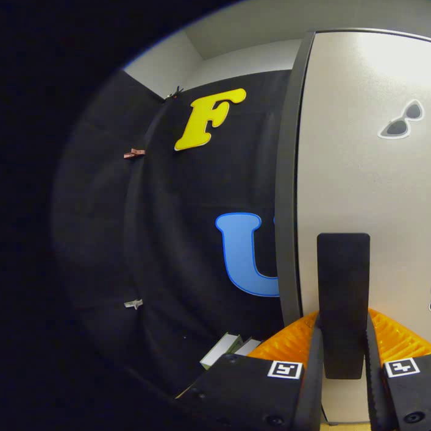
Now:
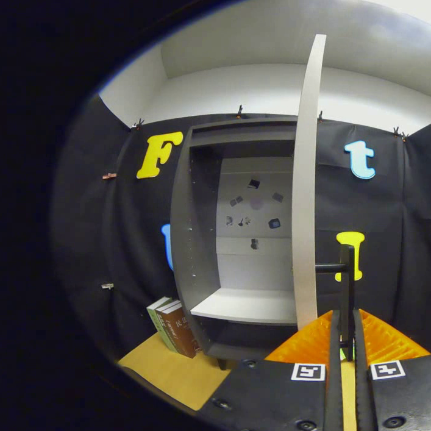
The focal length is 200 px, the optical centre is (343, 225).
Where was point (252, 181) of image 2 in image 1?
hidden
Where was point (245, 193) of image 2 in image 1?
hidden
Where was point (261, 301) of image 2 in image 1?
hidden
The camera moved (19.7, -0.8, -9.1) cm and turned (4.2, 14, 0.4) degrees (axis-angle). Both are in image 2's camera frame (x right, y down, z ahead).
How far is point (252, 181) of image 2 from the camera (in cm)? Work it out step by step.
In image 1: hidden, so can't triangulate
Depth by eye: about 71.0 cm
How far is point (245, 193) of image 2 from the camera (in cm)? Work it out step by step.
In image 1: hidden, so can't triangulate
Depth by eye: about 70.2 cm
